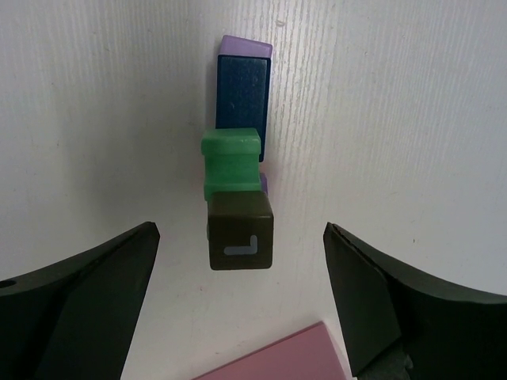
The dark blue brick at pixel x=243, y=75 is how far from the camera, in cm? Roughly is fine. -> The distance from the camera to the dark blue brick at pixel x=243, y=75 is 17 cm.
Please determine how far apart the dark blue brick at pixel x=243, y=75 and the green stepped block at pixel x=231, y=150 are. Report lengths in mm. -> Between the dark blue brick at pixel x=243, y=75 and the green stepped block at pixel x=231, y=150, the distance is 47 mm.
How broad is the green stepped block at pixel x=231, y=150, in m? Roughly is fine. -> The real-world width of the green stepped block at pixel x=231, y=150 is close to 0.03 m.
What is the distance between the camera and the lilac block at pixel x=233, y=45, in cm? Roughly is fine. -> The distance from the camera to the lilac block at pixel x=233, y=45 is 18 cm.
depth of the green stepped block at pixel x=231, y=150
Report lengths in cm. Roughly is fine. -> In camera coordinates, the green stepped block at pixel x=231, y=150 has a depth of 16 cm.
